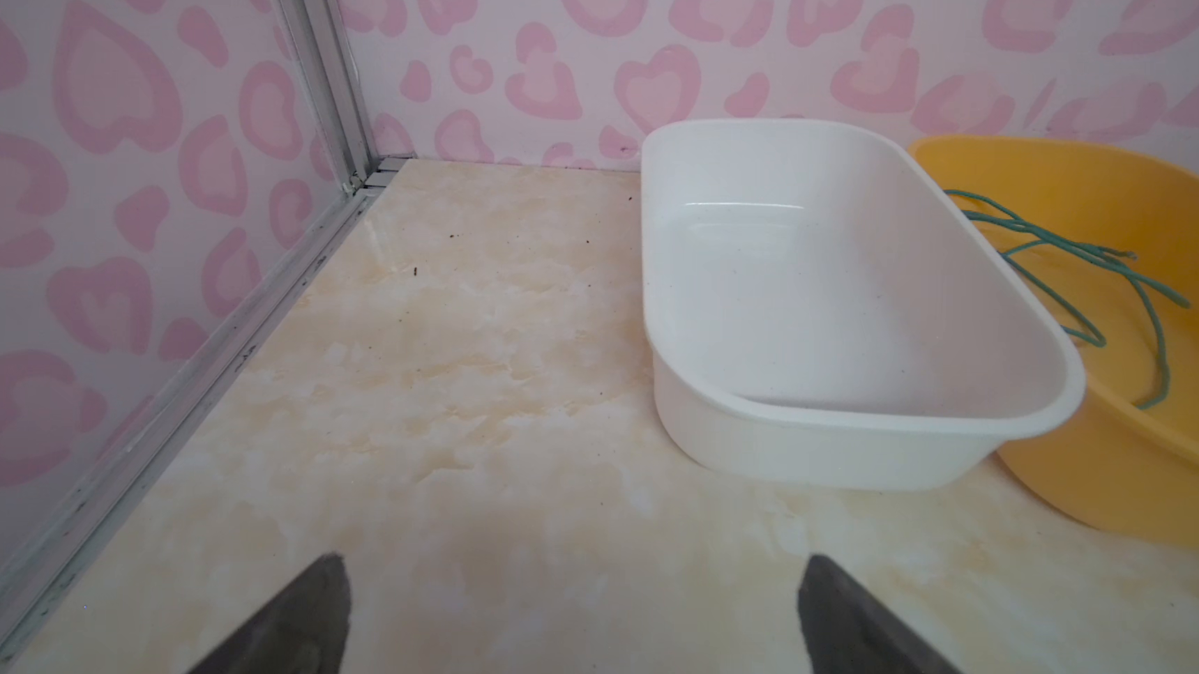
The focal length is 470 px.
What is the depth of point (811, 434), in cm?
17.1
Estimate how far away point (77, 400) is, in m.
0.26
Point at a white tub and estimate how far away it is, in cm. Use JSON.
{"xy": [858, 350], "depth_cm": 26.3}
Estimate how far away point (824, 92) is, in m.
0.40
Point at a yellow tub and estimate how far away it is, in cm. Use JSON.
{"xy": [1123, 463], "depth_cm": 17.1}
